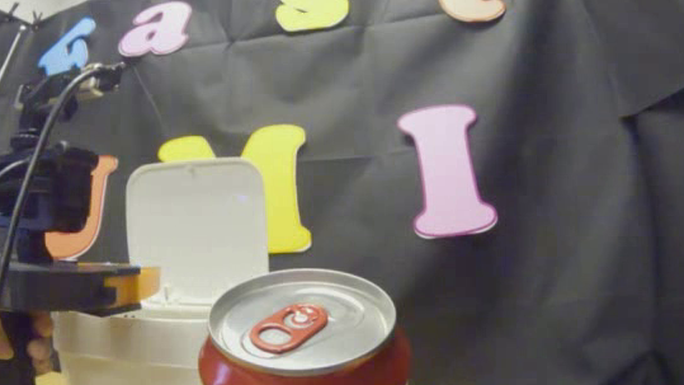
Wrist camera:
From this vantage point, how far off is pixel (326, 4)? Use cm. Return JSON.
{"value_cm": 94.6}

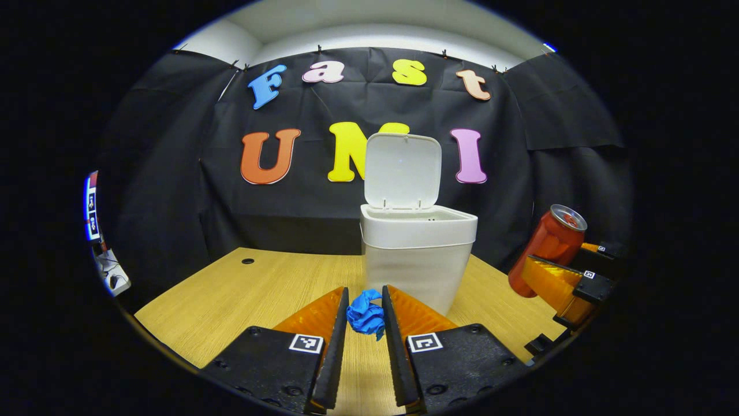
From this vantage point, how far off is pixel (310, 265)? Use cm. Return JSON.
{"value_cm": 61.0}

